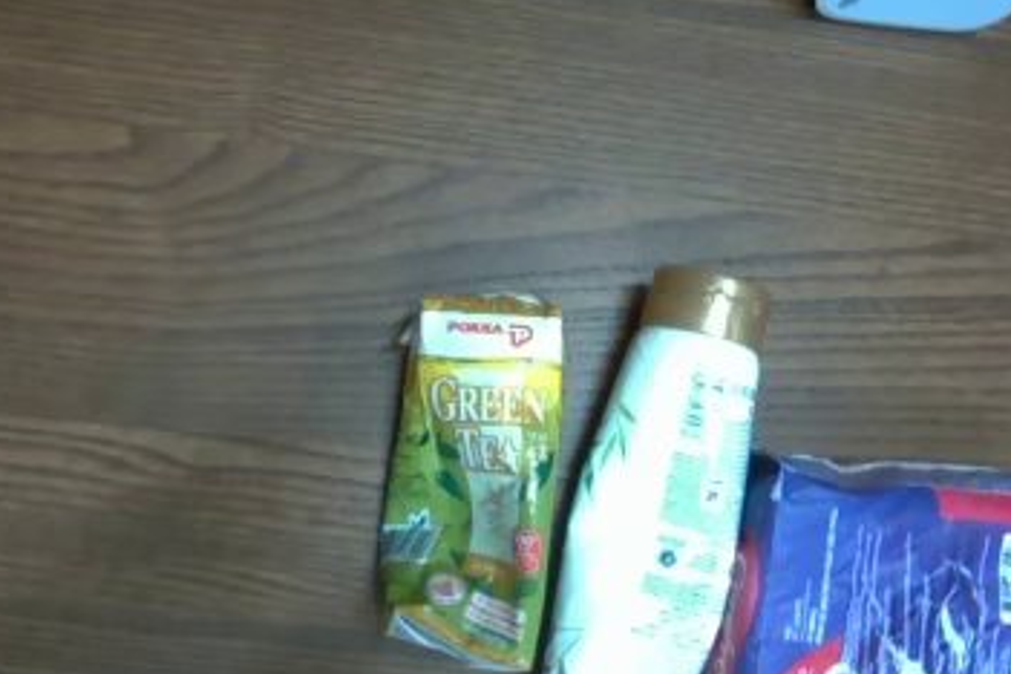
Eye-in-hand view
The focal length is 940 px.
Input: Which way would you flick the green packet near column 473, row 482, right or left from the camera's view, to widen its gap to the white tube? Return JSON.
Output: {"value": "left"}
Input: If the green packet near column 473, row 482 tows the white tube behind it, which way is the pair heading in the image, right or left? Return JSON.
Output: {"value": "left"}
